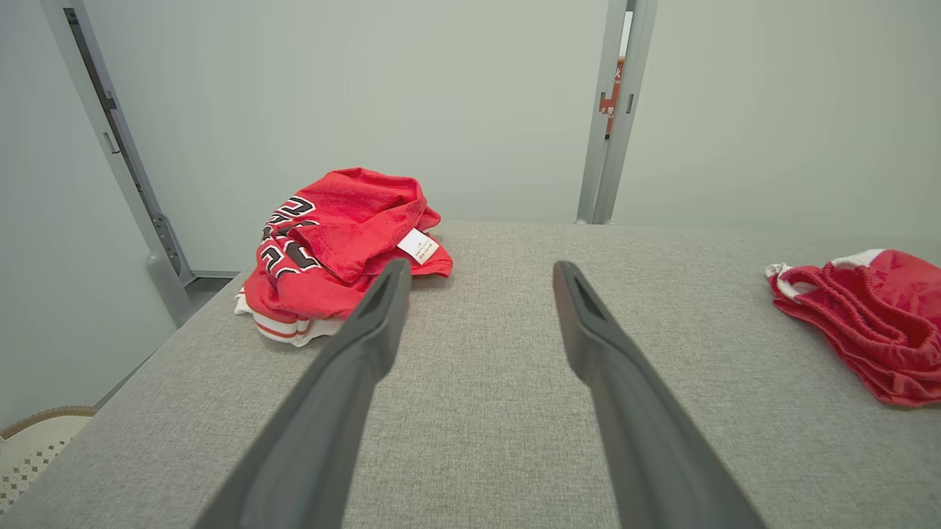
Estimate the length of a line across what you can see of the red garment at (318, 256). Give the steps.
True size: about 17.7 cm
Edges: (243, 292), (427, 206)
Size in the image = sqrt((427 - 243)^2 + (292 - 206)^2) = 203 px
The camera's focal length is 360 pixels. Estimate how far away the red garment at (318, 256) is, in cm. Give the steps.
Distance from the camera = focal length * true size / size in the image = 360 * 17.7 / 203 = 31.4 cm
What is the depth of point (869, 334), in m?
0.24
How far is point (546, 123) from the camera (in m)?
0.69
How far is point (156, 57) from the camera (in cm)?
65.2
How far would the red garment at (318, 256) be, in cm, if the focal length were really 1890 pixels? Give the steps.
Distance from the camera = focal length * true size / size in the image = 1890 * 17.7 / 203 = 164.8 cm
